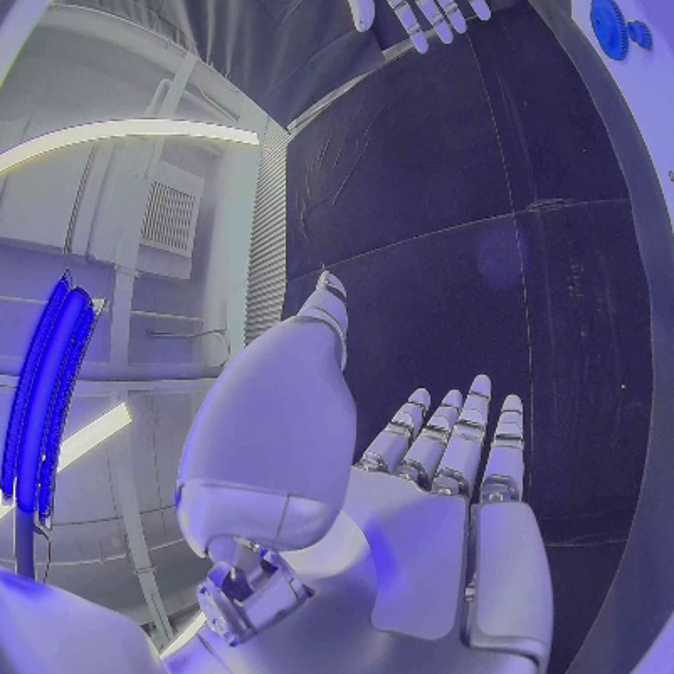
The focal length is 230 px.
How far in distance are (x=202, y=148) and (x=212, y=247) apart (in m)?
0.884

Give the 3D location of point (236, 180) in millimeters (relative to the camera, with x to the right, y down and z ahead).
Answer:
(-887, -1088, 1718)

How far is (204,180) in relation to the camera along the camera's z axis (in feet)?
6.040

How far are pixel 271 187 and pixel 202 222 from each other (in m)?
1.016

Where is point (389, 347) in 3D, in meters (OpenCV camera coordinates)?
(0.171, 0.026, 0.736)

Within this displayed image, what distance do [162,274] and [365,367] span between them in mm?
1846

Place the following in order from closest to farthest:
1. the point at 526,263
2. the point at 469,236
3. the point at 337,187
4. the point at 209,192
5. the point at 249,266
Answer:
the point at 526,263 → the point at 469,236 → the point at 337,187 → the point at 249,266 → the point at 209,192

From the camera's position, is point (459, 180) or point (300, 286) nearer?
point (459, 180)

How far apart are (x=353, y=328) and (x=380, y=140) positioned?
646mm

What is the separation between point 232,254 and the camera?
1610 millimetres

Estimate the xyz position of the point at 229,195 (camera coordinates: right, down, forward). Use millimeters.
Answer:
(-960, -999, 1763)

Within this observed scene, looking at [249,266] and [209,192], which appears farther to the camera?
[209,192]

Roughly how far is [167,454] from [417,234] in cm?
221.6

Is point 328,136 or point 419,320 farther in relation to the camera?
point 328,136

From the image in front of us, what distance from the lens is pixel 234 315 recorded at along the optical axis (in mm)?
1525

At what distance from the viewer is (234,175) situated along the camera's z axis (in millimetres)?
1752

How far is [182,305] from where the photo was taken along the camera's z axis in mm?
1777

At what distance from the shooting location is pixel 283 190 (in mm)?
1235

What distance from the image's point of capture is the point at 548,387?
1.370 ft

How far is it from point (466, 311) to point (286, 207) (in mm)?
1033

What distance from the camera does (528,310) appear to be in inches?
18.73

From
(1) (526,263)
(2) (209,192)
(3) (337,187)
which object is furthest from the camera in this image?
(2) (209,192)

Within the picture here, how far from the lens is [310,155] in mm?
1083
